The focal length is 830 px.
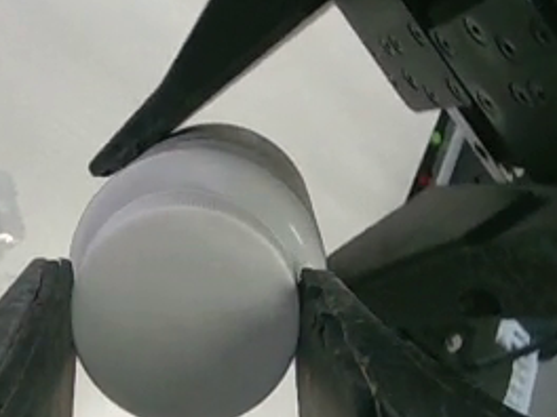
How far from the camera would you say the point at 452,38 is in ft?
0.537

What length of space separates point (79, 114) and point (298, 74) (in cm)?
17.5

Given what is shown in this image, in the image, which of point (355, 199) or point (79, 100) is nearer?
point (79, 100)

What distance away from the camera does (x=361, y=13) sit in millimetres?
205

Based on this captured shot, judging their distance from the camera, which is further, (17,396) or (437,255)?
(437,255)

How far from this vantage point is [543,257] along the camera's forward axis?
0.487 ft

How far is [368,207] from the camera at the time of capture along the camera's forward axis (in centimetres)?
57.0

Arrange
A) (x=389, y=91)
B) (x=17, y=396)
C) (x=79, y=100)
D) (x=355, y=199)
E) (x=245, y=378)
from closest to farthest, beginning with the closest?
(x=17, y=396) < (x=245, y=378) < (x=79, y=100) < (x=355, y=199) < (x=389, y=91)

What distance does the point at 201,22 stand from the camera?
0.172m

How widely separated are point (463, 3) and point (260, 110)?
392 millimetres

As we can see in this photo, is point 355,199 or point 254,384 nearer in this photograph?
point 254,384

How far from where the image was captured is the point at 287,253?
0.478ft

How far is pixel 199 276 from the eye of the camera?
136 mm

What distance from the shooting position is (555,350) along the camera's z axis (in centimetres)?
62.3

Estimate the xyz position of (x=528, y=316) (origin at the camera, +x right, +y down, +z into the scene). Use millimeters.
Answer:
(47, 20, 160)

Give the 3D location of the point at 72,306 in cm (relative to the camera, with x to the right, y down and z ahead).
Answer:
(-3.2, 1.5, 12.9)

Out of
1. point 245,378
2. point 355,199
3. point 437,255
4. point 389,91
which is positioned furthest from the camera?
point 389,91

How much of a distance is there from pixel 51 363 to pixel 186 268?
0.034 meters

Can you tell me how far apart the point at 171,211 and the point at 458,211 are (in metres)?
0.073

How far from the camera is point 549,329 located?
62.0 cm

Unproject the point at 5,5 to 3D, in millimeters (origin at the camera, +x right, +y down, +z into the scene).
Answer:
(-157, -117, 460)

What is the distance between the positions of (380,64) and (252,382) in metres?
0.108

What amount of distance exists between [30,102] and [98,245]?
337 millimetres
